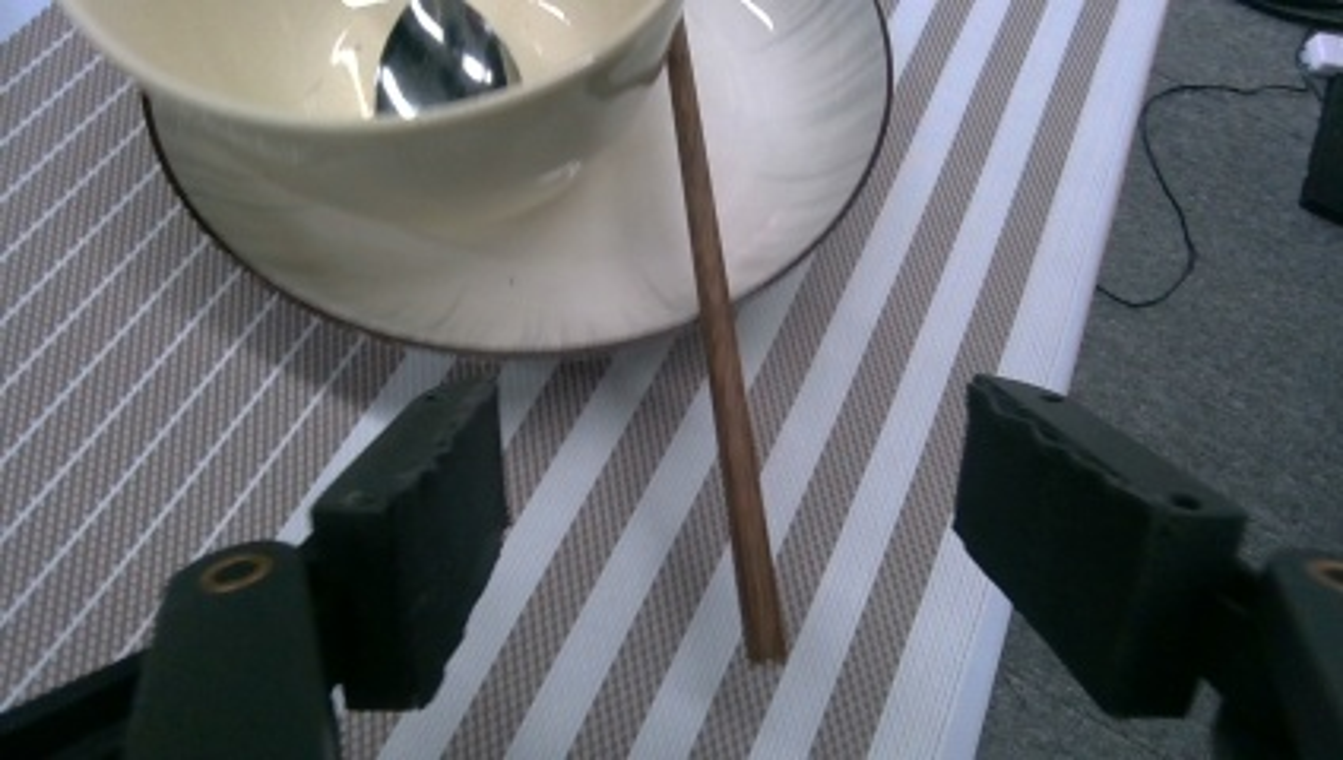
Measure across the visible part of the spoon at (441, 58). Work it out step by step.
True span ≈ 2.8 cm
Edge pixels: (381, 58), (508, 58)
Apparent span = 508 − 381 = 127 px
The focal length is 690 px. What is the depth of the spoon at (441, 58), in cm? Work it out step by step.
Depth = focal length × true span ÷ apparent span = 690 × 2.8 ÷ 127 = 15.2 cm
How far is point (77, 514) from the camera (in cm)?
15.0
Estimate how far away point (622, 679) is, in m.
0.147
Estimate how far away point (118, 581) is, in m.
0.146
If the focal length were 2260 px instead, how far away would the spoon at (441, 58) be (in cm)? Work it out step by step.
Depth = focal length × true span ÷ apparent span = 2260 × 2.8 ÷ 127 = 49.8 cm
